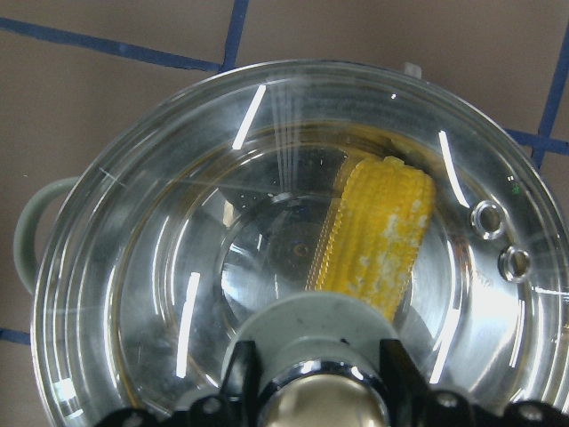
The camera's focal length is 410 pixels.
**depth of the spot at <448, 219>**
The spot at <448, 219> sits about 22.1cm away.

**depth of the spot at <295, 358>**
The spot at <295, 358> sits about 12.9cm away.

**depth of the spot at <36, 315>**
The spot at <36, 315> sits about 17.7cm away.

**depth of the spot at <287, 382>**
The spot at <287, 382> sits about 12.3cm away.

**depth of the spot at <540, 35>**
The spot at <540, 35> sits about 30.0cm away.

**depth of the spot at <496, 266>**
The spot at <496, 266> sits about 20.9cm away.

